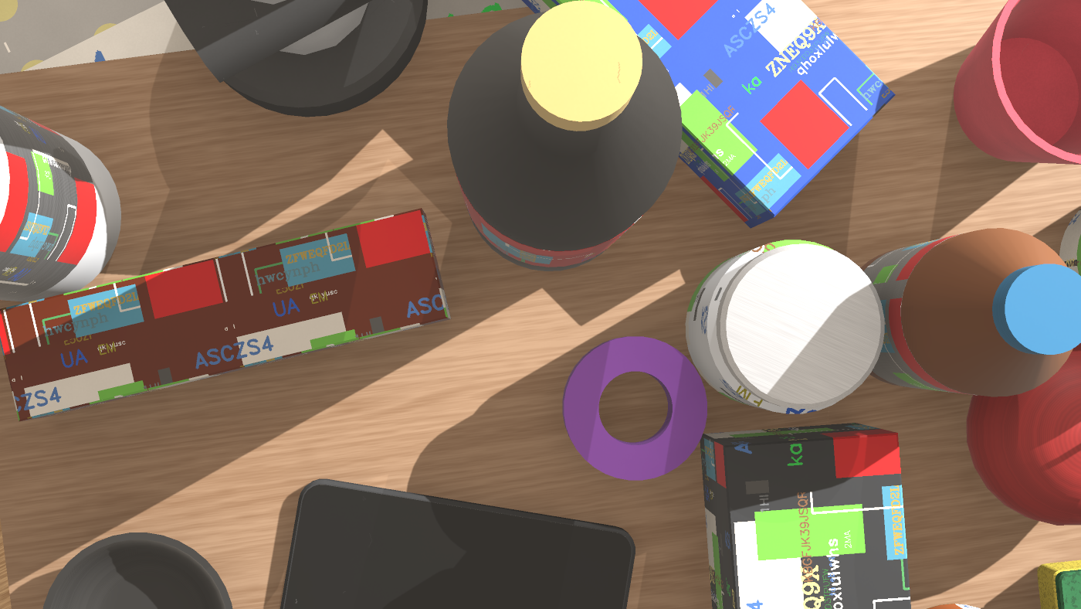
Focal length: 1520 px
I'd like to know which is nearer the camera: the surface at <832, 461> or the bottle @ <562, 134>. bottle @ <562, 134>
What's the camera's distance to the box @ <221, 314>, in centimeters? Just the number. 63.4
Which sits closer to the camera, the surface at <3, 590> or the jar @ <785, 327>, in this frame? jar @ <785, 327>
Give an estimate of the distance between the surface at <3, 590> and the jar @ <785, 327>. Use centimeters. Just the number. 119.5
